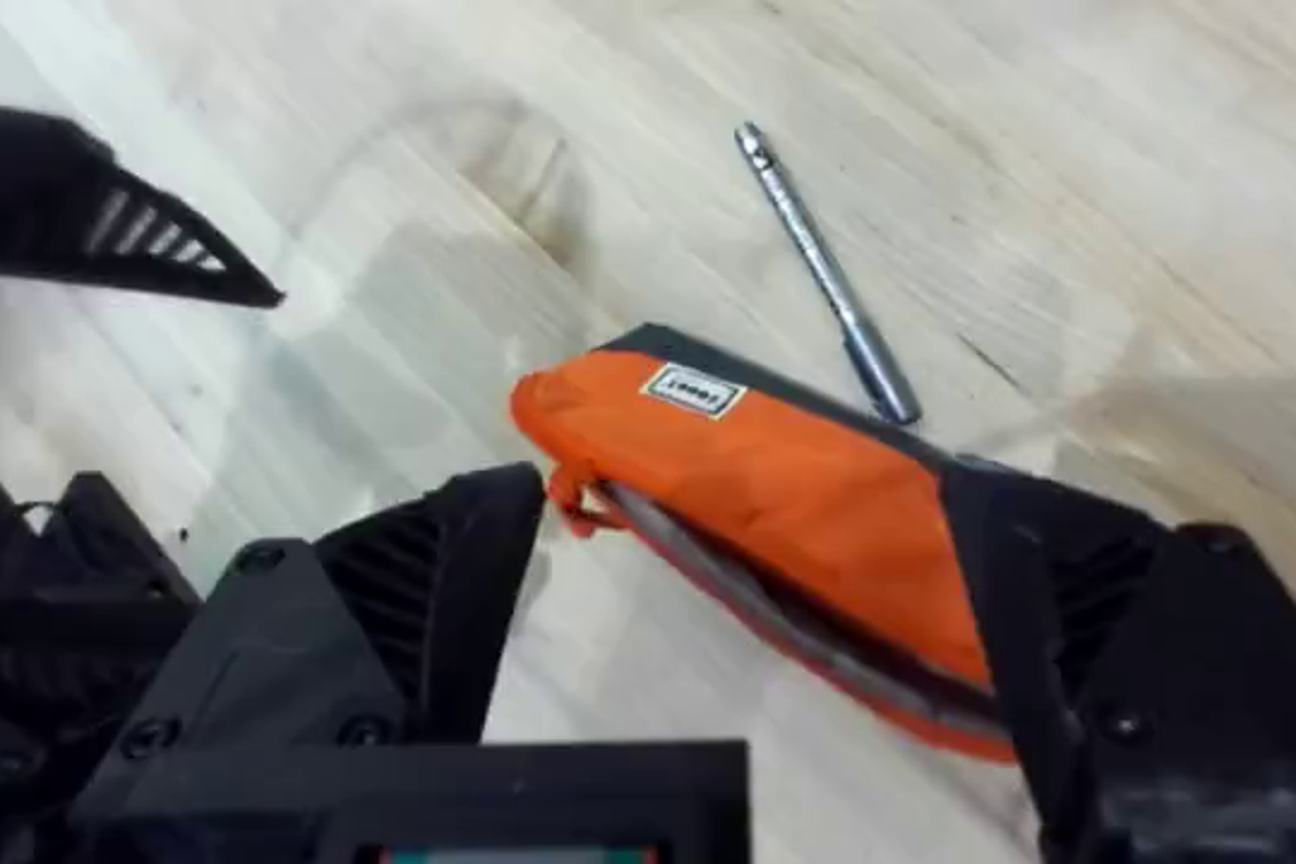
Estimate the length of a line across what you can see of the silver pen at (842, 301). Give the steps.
Physical size ≈ 14.4 cm
Edges: (749, 122), (908, 429)
Apparent size = √((908 - 749)² + (429 - 122)²) = 346 px
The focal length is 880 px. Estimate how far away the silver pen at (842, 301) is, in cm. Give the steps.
Distance from the camera = focal length × physical size / apparent size = 880 × 14.4 / 346 = 36.6 cm
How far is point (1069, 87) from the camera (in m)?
0.327
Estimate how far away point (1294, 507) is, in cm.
30.3
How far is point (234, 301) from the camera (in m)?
0.265
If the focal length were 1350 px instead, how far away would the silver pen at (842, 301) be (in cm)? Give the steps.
Distance from the camera = focal length × physical size / apparent size = 1350 × 14.4 / 346 = 56.2 cm
